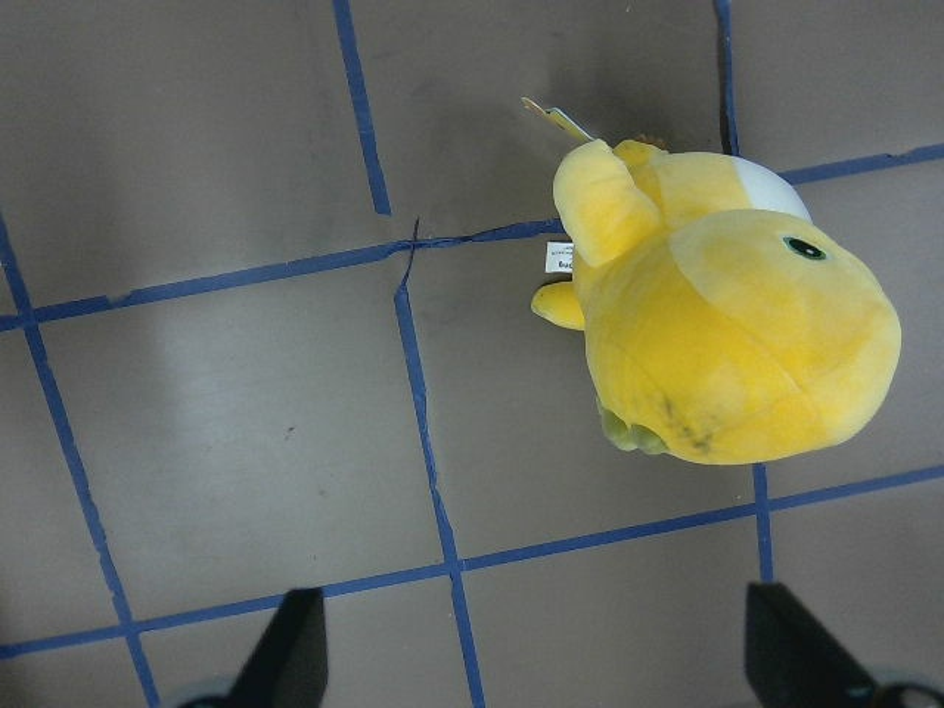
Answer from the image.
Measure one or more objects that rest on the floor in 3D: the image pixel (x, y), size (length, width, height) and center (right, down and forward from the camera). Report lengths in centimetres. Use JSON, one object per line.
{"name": "yellow plush toy", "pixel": [719, 323], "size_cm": [13.5, 13.0, 22.5], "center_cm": [11.1, -4.2, 35.4]}

